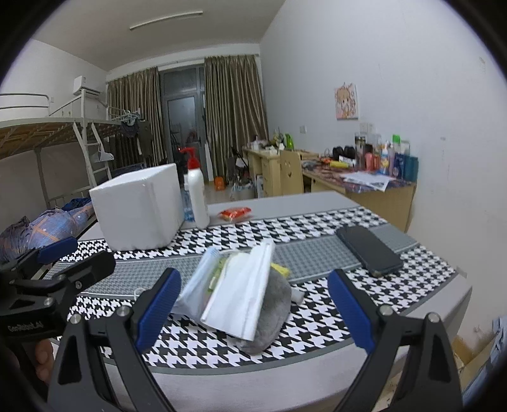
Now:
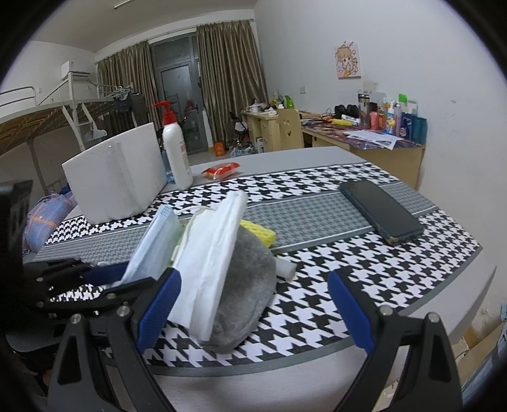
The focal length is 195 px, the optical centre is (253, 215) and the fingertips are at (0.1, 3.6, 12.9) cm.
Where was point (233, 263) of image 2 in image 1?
[266, 290]
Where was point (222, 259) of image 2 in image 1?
[261, 287]
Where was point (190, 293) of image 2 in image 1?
[237, 309]
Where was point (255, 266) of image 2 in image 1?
[279, 292]
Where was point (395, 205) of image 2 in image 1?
[381, 245]
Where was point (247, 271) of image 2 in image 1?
[272, 296]
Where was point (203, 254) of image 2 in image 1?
[245, 283]
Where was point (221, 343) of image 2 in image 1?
[258, 344]
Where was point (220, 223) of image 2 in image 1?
[257, 264]
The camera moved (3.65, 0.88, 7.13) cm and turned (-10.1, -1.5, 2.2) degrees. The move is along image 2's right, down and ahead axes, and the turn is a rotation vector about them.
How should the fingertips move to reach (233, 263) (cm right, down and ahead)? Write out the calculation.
In image 1: (266, 290)
Lens distortion: small
Corrected for the turn = (266, 290) rotated by (10.1, 1.5, -2.2) degrees = (272, 252)
Shift in x = 272 - 233 = 39 px
Pixels from centre = 272 - 253 = 19 px
Depth = (focal length × move right - pixels from centre × move ahead) / shift = (195 × 3.65 - 19 × 7.13) / 39 = (711.75 - 135.47) / 39 = 576.28 / 39 = 14.8 cm
Right of the camera = (x - centre x) × depth / focal length = (233 - 253) × 14.8 / 195 = -1.5 cm
Down from the camera = (y - centre y) × depth / focal length = (263 - 215) × 14.8 / 195 = 3.6 cm
Offset = (right, down, depth) - fingertips = (-1.5, 3.6, 14.8) - (0.1, 3.6, 12.9) = (-1.6, 0.0, 1.9) cm
Would the fingertips close on that exact spot? no
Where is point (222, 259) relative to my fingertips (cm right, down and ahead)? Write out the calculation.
In image 1: (261, 287)
Lens distortion: small
Corrected for the turn = (261, 287) rotated by (10.1, 1.5, -2.2) degrees = (268, 250)
Shift in x = 268 - 222 = 46 px
Pixels from centre = 268 - 253 = 15 px
Depth = (focal length × move right - pixels from centre × move ahead) / shift = (195 × 3.65 - 15 × 7.13) / 46 = (711.75 - 106.95) / 46 = 604.8 / 46 = 13.1 cm
Right of the camera = (x - centre x) × depth / focal length = (222 - 253) × 13.1 / 195 = -2.1 cm
Down from the camera = (y - centre y) × depth / focal length = (259 - 215) × 13.1 / 195 = 3.0 cm
Offset = (right, down, depth) - fingertips = (-2.1, 3.0, 13.1) - (0.1, 3.6, 12.9) = (-2.2, -0.6, 0.2) cm
Would the fingertips close on that exact spot? maybe
